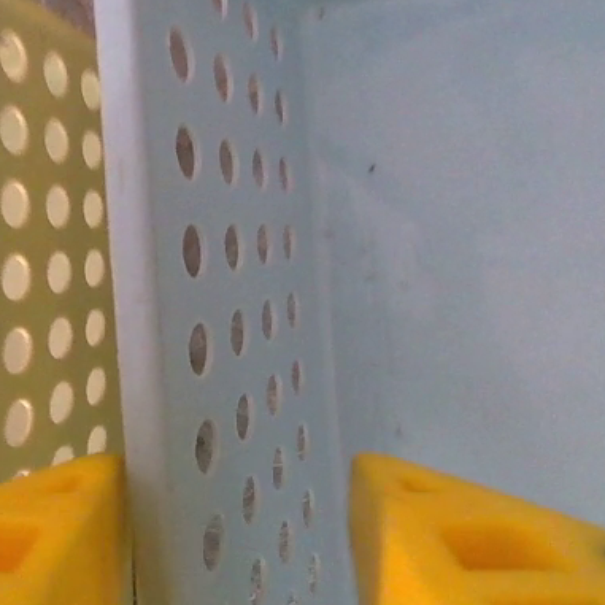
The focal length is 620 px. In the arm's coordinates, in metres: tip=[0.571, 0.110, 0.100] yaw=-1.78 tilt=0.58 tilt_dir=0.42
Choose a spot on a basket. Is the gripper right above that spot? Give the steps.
Basket: at (424, 127)
Where the gripper would land: (300, 426)
Gap right in the image ≈ 0.021 m
Gap up in the image ≈ 0.064 m
Image right, in the arm's axes = (cos(yaw), sin(yaw)) = (cos(-1.78), sin(-1.78)) = (-0.208, -0.978)
Image up, in the arm's axes = (-sin(yaw), cos(yaw)) = (0.978, -0.208)
Move = gap right × image right + gap up × image up = 0.021 × (-0.208, -0.978) + 0.064 × (0.978, -0.208) = (0.058, -0.034) m
Target = tip + move = (0.571, 0.110) + (0.058, -0.034) = (0.629, 0.076) m
Length of the move = √(0.058² + (-0.034)²) = 0.067 m
Lined up (within 0.02 m)? 0.067 ≥ 0.02, so no
